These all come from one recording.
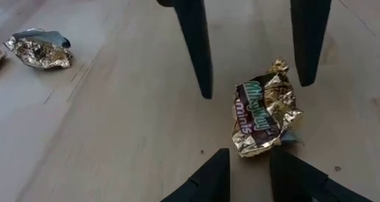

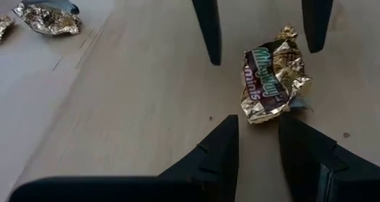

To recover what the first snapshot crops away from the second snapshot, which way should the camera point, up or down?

down

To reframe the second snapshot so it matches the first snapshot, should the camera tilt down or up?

up

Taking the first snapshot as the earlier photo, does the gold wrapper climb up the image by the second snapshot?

yes

